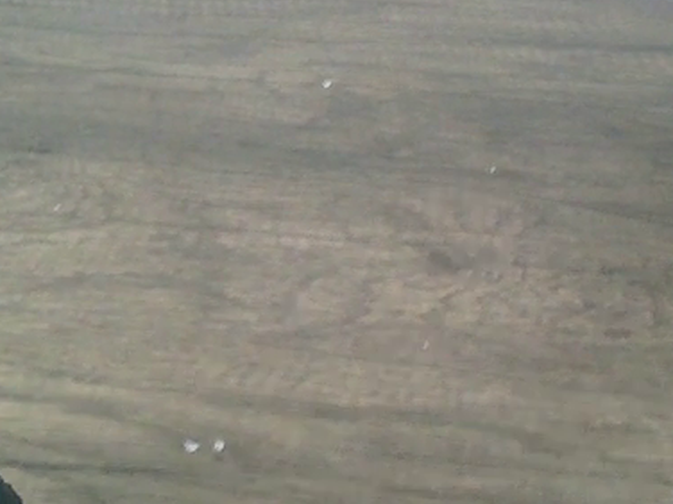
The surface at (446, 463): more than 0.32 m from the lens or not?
no
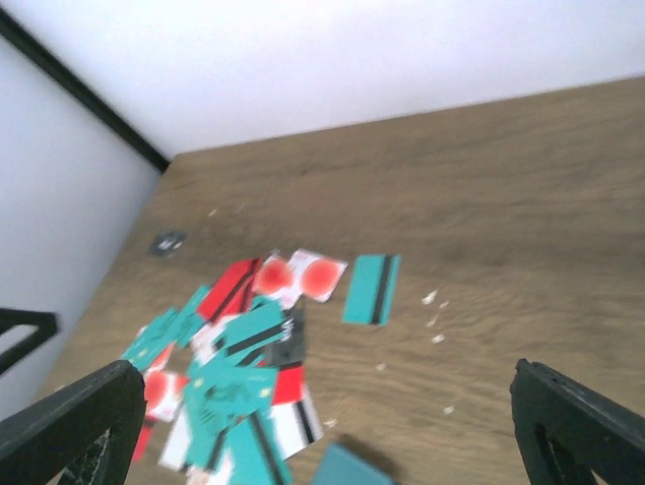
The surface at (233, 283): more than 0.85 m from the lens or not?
no
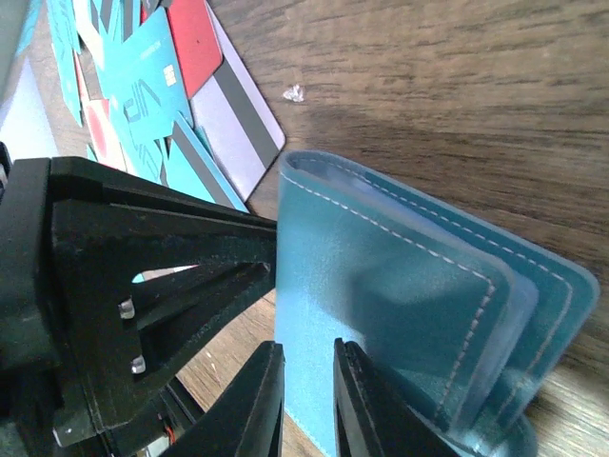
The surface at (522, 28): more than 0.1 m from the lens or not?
no
